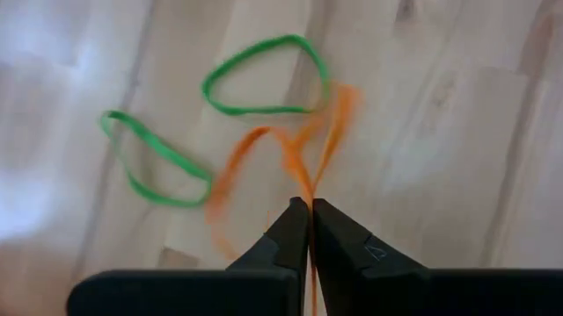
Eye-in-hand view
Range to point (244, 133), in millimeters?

Approximately 158 millimeters.

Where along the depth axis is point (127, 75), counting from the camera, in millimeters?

About 168 millimeters.

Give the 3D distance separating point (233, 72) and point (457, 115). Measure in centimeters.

About 12.1 centimeters.

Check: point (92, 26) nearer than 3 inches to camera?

no

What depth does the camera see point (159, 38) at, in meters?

Approximately 0.166 meters.

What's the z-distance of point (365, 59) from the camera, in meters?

0.151 meters, roughly.

